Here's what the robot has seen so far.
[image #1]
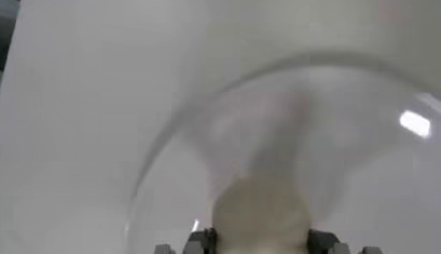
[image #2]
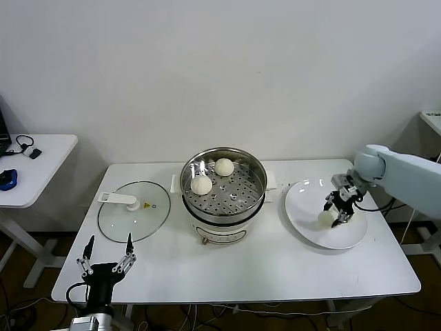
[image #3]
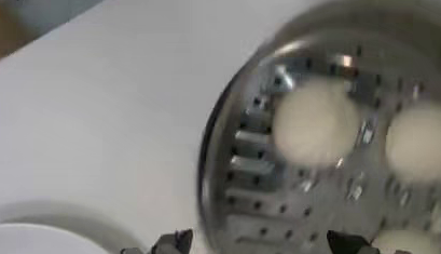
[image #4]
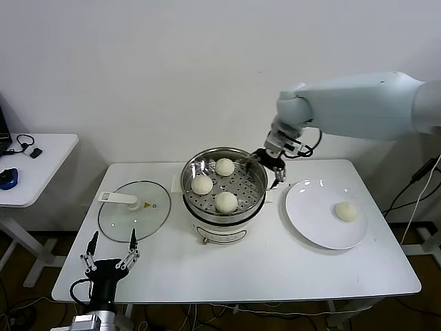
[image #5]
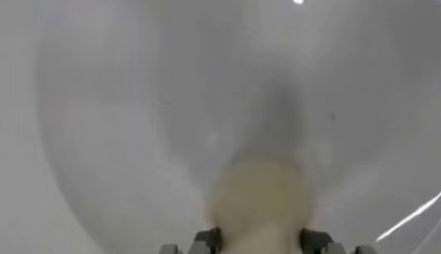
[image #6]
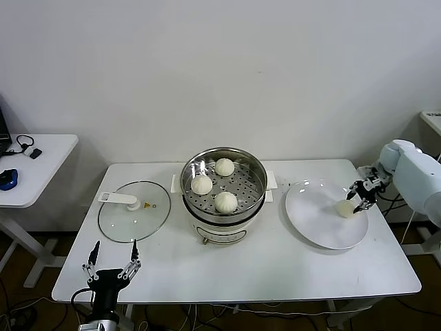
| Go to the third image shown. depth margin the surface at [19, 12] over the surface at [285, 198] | 644 millimetres. |
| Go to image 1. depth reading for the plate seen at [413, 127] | 276 millimetres. |
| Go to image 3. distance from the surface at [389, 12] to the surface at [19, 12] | 965 millimetres. |
